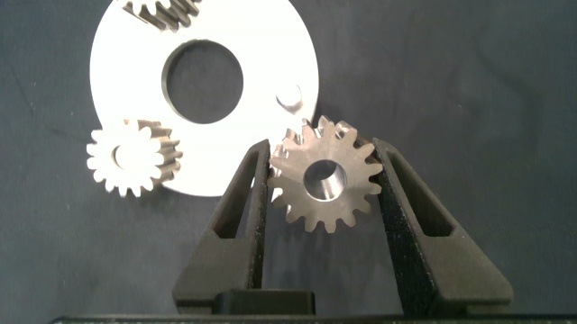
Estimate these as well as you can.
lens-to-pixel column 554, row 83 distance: 17.8cm
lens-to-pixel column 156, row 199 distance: 19.6cm
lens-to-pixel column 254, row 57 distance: 17.4cm
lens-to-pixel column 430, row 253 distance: 7.2cm
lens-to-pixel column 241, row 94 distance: 18.3cm
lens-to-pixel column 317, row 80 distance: 17.6cm
